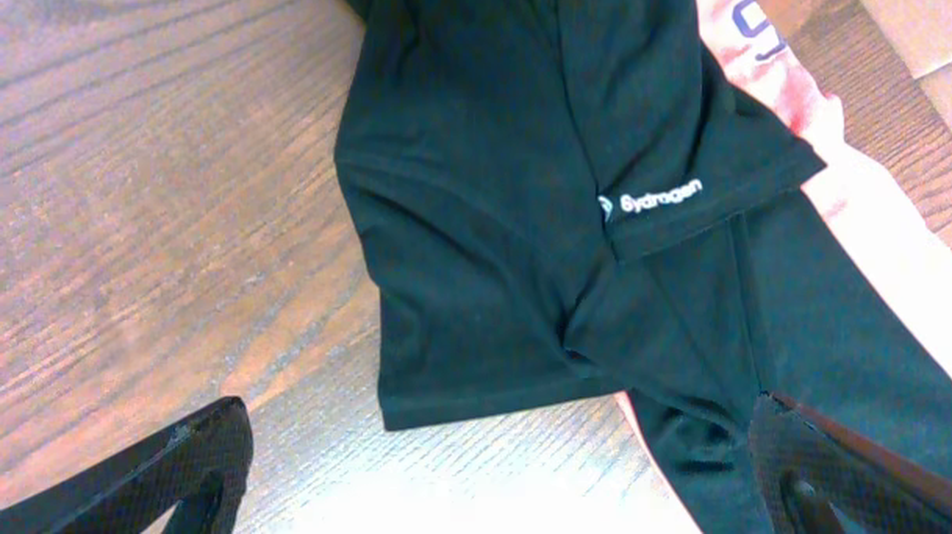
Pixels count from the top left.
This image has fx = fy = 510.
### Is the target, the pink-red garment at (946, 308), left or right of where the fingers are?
Going by the photo, right.

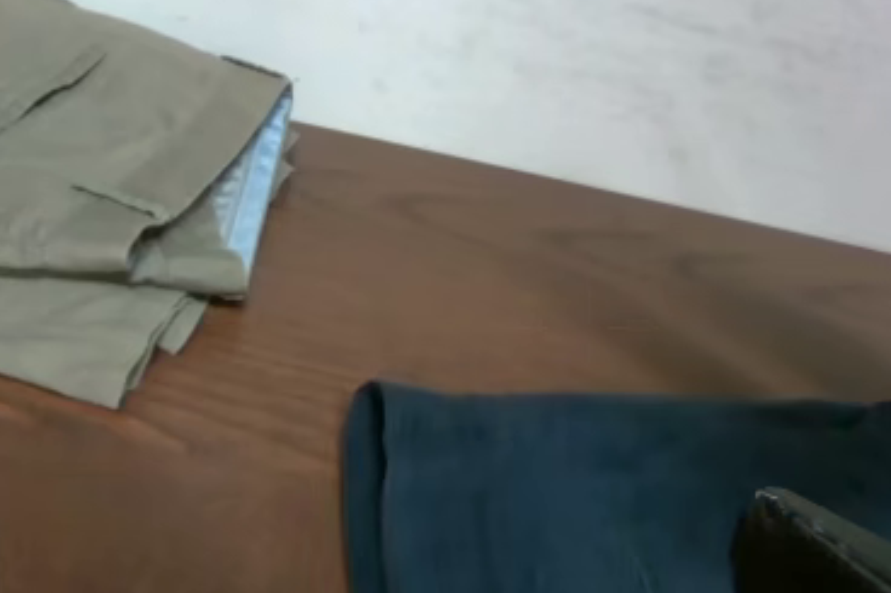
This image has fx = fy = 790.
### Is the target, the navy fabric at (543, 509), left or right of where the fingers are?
Going by the photo, right.

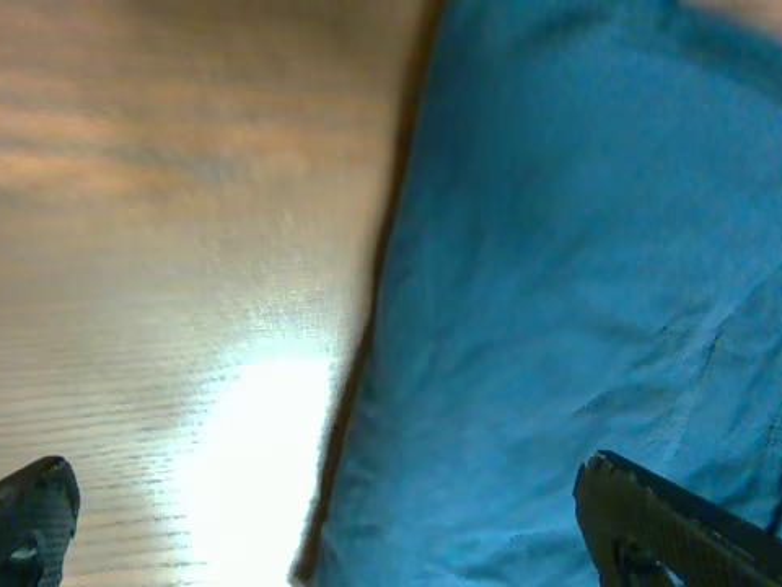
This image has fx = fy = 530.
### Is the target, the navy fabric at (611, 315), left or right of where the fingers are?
Going by the photo, right.

